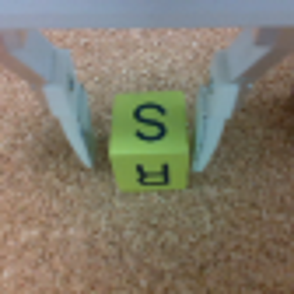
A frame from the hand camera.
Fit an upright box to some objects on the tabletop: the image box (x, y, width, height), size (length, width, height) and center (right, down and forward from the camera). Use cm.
- green letter cube: [108, 91, 81, 101], [3.5, 3.4, 3.4], [0.1, -0.1, 17.6] cm

